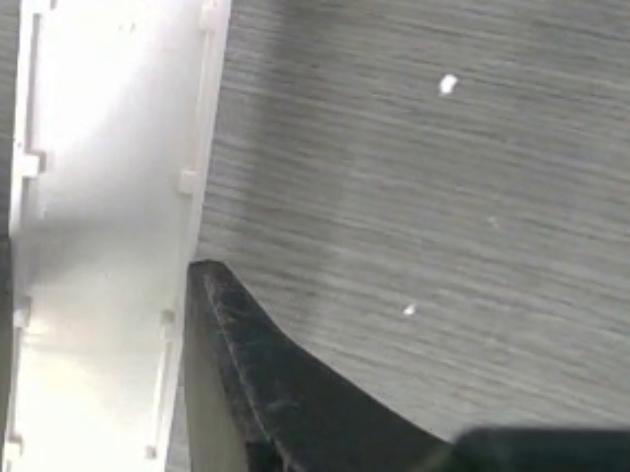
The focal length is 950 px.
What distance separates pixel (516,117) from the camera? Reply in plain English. That's 10 in.
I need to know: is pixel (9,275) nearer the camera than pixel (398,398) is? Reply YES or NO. YES
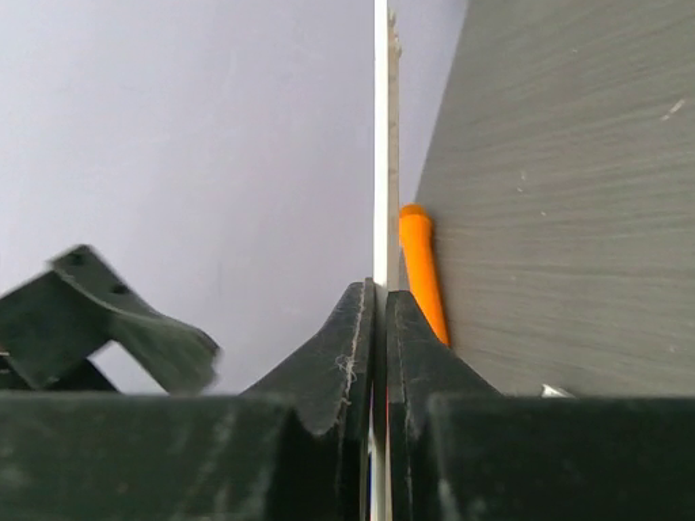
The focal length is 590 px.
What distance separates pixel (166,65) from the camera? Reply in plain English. That's 31 in.
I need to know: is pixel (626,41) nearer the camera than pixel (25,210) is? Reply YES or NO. YES
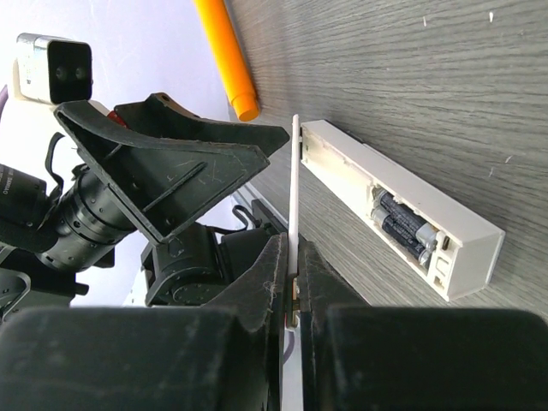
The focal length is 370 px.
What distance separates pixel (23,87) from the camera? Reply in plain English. That's 10 in.
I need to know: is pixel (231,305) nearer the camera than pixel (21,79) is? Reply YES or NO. YES
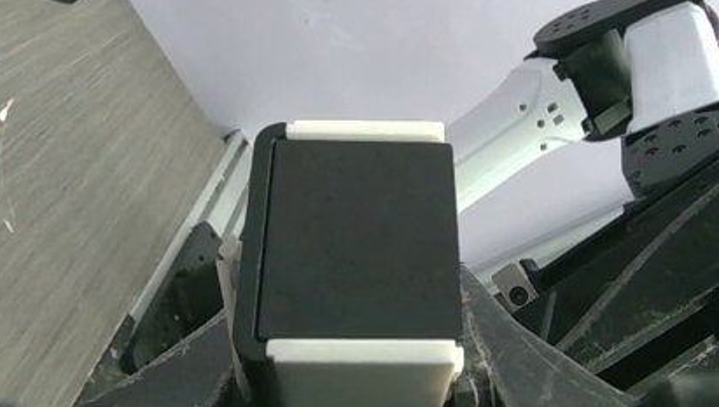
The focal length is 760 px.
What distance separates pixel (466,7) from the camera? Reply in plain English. That's 30 in.
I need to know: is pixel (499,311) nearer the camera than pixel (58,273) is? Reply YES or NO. YES
